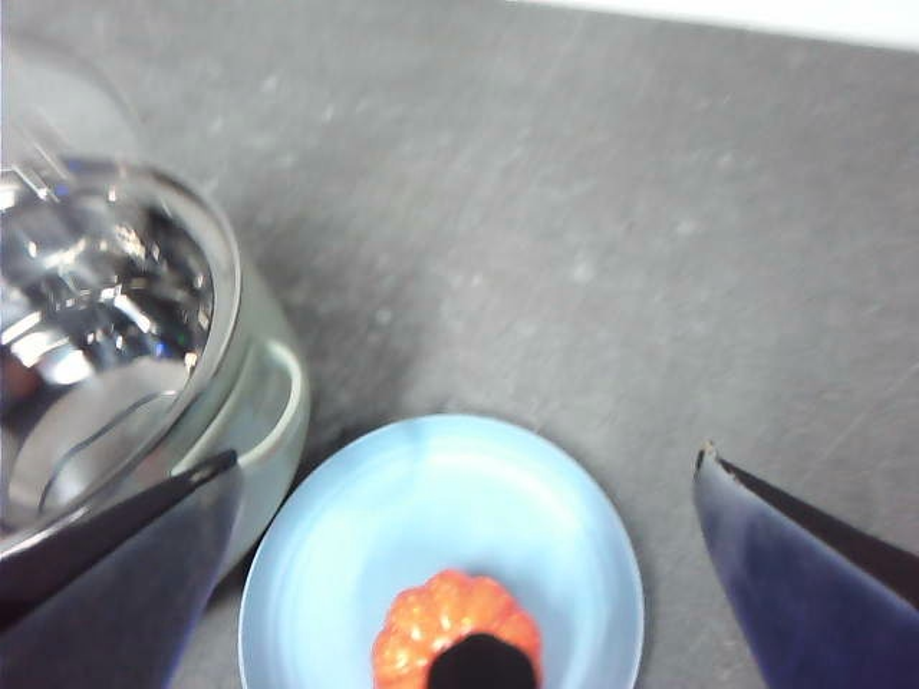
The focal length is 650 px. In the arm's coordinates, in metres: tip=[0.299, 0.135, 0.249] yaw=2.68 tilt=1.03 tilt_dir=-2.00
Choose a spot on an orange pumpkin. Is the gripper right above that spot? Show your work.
Orange pumpkin: at (457, 606)
Going straight down, the gripper lands at: (481, 662)
Gap right in the picture ≈ -0.010 m
Gap up in the picture ≈ 0.023 m
Picture right, in the arm's axes = (cos(yaw), sin(yaw)) = (cos(2.68), sin(2.68)) = (-0.895, 0.445)
Picture up, in the arm's axes = (-sin(yaw), cos(yaw)) = (-0.445, -0.895)
Move = gap right * picture right + gap up * picture up = -0.010 * (-0.895, 0.445) + 0.023 * (-0.445, -0.895) = (-0.001, -0.025) m
Goal = tip + move = (0.299, 0.135) + (-0.001, -0.025) = (0.298, 0.110) m
Distance to move = sqrt((-0.001)^2 + (-0.025)^2) = 0.025 m
Lined up (within 0.02 m)? 0.025 >= 0.02, so no
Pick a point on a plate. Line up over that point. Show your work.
Plate: at (432, 494)
Going straight down, the gripper lands at: (481, 662)
Gap right in the picture ≈ -0.028 m
Gap up in the picture ≈ 0.099 m
Picture right, in the arm's axes = (cos(yaw), sin(yaw)) = (cos(2.68), sin(2.68)) = (-0.895, 0.445)
Picture up, in the arm's axes = (-sin(yaw), cos(yaw)) = (-0.445, -0.895)
Move = gap right * picture right + gap up * picture up = -0.028 * (-0.895, 0.445) + 0.099 * (-0.445, -0.895) = (-0.019, -0.101) m
Goal = tip + move = (0.299, 0.135) + (-0.019, -0.101) = (0.280, 0.034) m
Distance to move = sqrt((-0.019)^2 + (-0.101)^2) = 0.103 m
Lined up before the move (within 0.02 m)? 0.103 >= 0.02, so no
